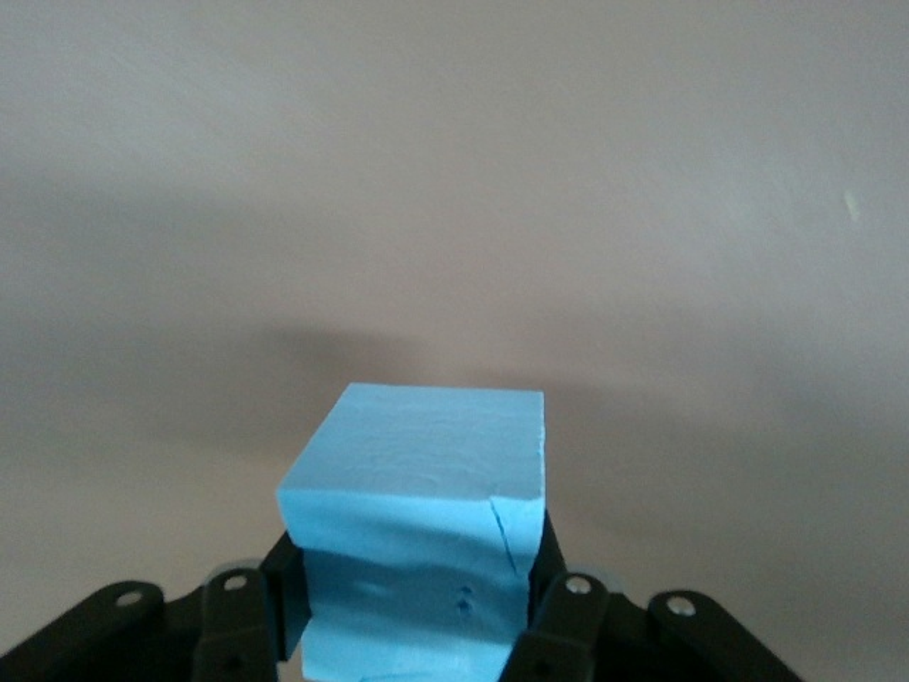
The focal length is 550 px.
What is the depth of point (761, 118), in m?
0.243
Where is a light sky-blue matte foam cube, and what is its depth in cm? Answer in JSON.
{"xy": [412, 500], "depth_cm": 12.5}
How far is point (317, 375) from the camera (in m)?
0.272
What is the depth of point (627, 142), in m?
0.248
